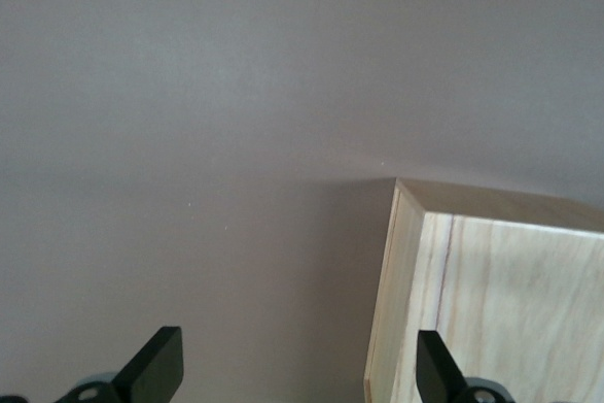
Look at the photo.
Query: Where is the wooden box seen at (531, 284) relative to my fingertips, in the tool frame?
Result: 21.7 cm to the right, 4.1 cm down, 23.2 cm forward
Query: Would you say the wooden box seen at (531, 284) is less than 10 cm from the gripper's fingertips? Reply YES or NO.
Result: NO
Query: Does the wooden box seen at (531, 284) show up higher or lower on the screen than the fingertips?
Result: higher
